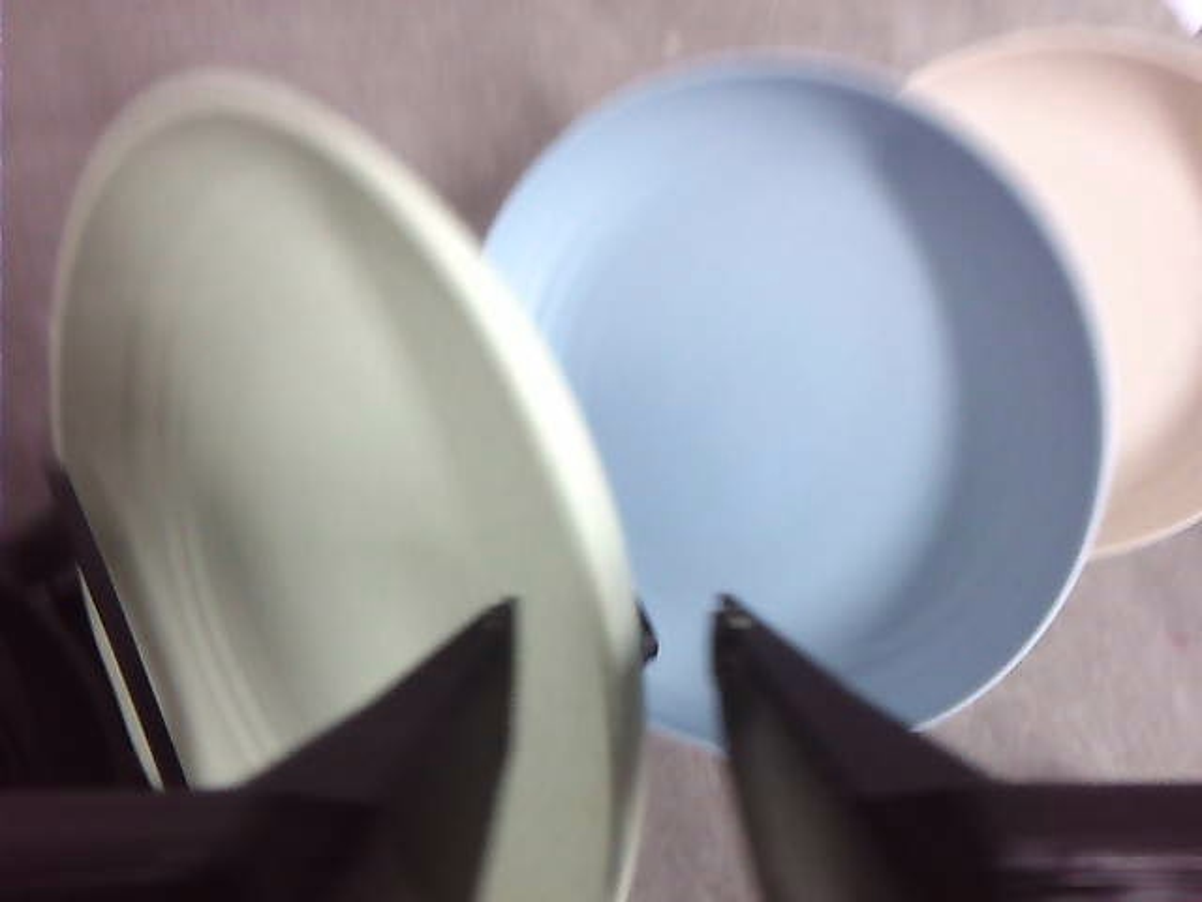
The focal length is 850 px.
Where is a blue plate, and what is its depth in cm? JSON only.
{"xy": [816, 327], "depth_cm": 25.1}
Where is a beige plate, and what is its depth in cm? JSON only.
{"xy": [1092, 113], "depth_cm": 32.3}
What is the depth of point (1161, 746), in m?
0.409
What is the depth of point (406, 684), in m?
0.101
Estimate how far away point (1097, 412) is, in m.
0.195
